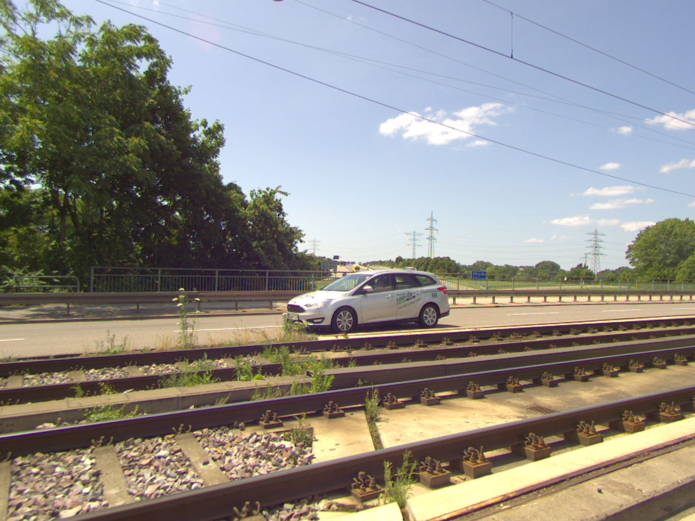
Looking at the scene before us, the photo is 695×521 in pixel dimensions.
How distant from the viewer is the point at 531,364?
6.65 metres

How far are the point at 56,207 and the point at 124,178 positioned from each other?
5.58 m

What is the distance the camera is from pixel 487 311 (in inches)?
682

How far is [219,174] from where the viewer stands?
79.8 feet

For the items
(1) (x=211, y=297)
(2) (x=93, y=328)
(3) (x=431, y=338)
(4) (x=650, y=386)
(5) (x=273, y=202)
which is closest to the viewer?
(4) (x=650, y=386)

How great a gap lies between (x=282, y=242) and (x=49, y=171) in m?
11.0

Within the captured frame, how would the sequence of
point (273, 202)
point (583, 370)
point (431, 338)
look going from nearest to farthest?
1. point (583, 370)
2. point (431, 338)
3. point (273, 202)

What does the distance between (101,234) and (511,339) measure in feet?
56.9

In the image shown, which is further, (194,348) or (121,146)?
(121,146)

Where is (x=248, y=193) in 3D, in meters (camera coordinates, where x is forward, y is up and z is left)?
(23.28, 3.12, 4.81)

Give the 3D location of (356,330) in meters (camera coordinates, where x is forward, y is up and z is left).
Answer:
(10.20, -1.41, -0.18)

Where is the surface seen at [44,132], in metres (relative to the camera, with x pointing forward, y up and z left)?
(15.05, 4.00, 9.80)

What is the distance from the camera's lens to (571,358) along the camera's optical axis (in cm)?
835

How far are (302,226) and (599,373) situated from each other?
22.9m

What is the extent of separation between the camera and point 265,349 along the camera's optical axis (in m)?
7.63

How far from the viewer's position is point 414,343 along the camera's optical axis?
30.7 feet

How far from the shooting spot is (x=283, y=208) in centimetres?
2649

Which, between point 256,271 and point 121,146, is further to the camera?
point 256,271

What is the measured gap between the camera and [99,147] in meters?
16.4

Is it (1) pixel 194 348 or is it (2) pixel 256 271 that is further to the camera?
(2) pixel 256 271

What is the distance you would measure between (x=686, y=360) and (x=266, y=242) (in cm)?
1842

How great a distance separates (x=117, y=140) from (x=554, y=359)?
1543 cm

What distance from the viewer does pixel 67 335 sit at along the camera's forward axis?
33.5 ft
